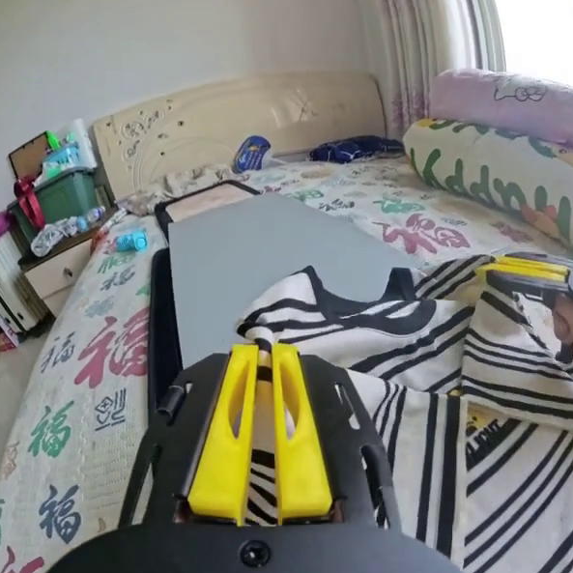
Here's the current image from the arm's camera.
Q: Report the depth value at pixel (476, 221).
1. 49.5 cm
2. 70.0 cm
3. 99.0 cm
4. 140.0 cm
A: 3. 99.0 cm
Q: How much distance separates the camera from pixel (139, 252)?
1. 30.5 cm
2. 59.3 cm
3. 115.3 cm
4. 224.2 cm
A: 3. 115.3 cm
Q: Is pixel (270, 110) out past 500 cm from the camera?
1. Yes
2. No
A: 2. No
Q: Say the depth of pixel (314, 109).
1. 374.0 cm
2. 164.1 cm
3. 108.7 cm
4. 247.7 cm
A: 4. 247.7 cm
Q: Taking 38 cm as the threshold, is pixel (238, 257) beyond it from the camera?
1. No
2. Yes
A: 2. Yes
